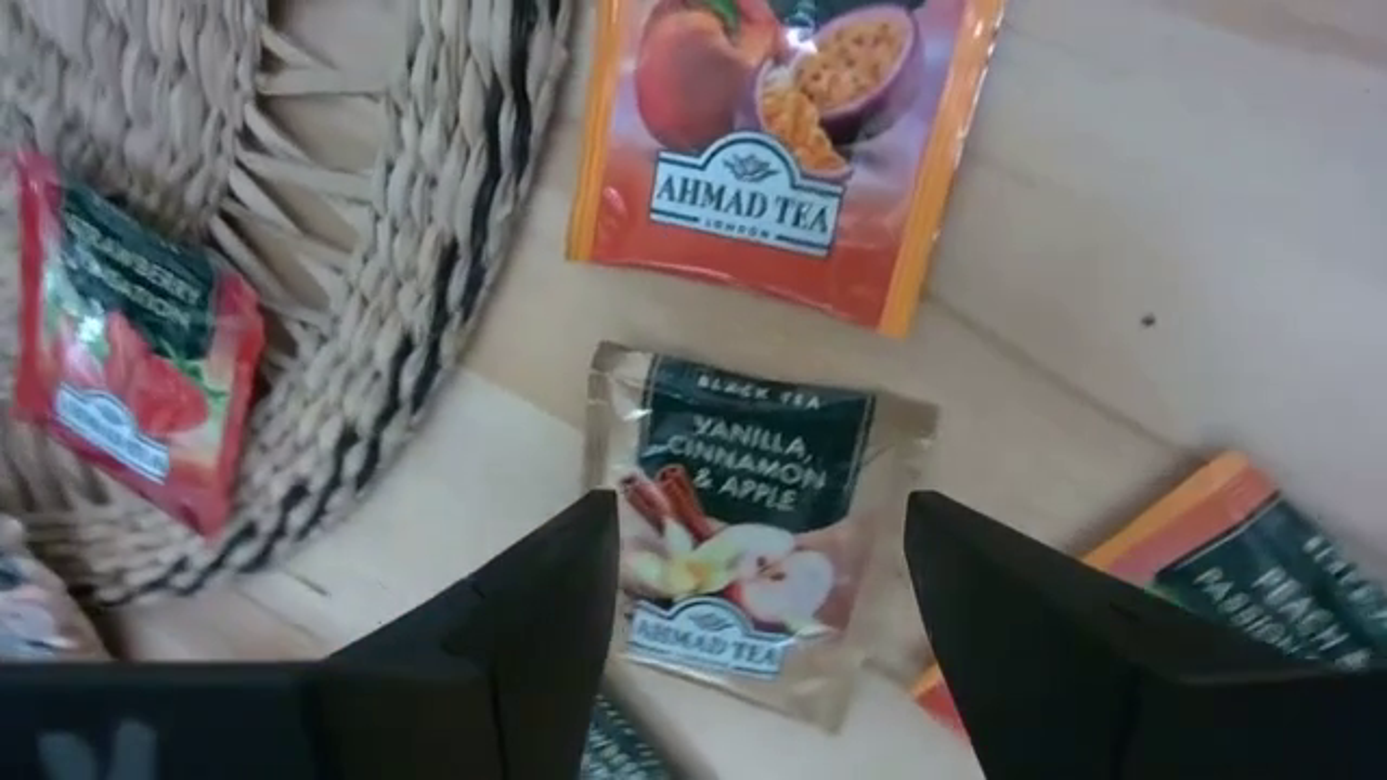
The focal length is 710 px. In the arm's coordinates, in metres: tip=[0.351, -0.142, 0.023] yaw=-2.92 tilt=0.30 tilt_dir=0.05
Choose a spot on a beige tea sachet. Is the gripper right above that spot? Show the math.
Beige tea sachet: at (746, 531)
Going straight down, the gripper lands at: (796, 448)
Error right in the image ≈ -0.009 m
Error up in the image ≈ -0.017 m
Image right, in the arm's axes = (cos(yaw), sin(yaw)) = (cos(-2.92), sin(-2.92)) = (-0.976, -0.220)
Image up, in the arm's axes = (-sin(yaw), cos(yaw)) = (0.220, -0.976)
Move = error right × image right + error up × image up = -0.009 × (-0.976, -0.220) + (-0.017) × (0.220, -0.976) = (0.005, 0.019) m
Goal = tip + move = (0.351, -0.142) + (0.005, 0.019) = (0.356, -0.123) m
Distance to move = √(0.005² + 0.019²) = 0.01965 m
Lined up (within 0.02 m)? 0.01965 < 0.02, so yes
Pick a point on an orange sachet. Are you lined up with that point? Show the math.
Orange sachet: at (783, 131)
Going straight down, the gripper lands at: (796, 448)
Error right in the image ≈ -0.004 m
Error up in the image ≈ 0.057 m
Image right, in the arm's axes = (cos(yaw), sin(yaw)) = (cos(-2.92), sin(-2.92)) = (-0.976, -0.220)
Image up, in the arm's axes = (-sin(yaw), cos(yaw)) = (0.220, -0.976)
Move = error right × image right + error up × image up = -0.004 × (-0.976, -0.220) + 0.057 × (0.220, -0.976) = (0.016, -0.055) m
Goal = tip + move = (0.351, -0.142) + (0.016, -0.055) = (0.367, -0.197) m
Distance to move = √(0.016² + (-0.055)²) = 0.057 m
Lined up (within 0.02 m)? 0.057 ≥ 0.02, so no
